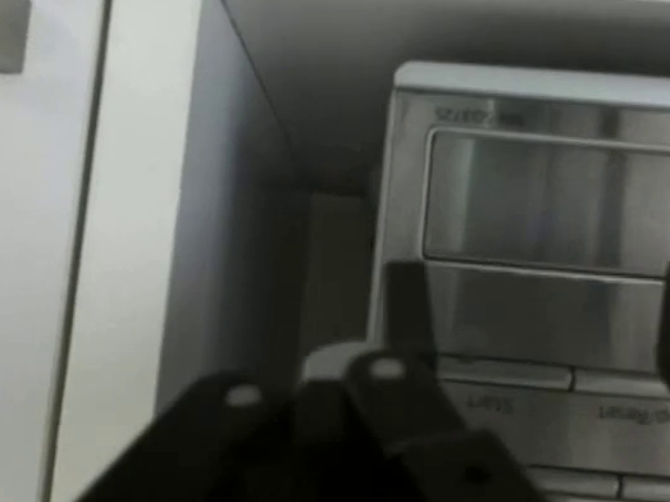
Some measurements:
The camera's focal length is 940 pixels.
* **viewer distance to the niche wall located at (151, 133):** 0.197 meters
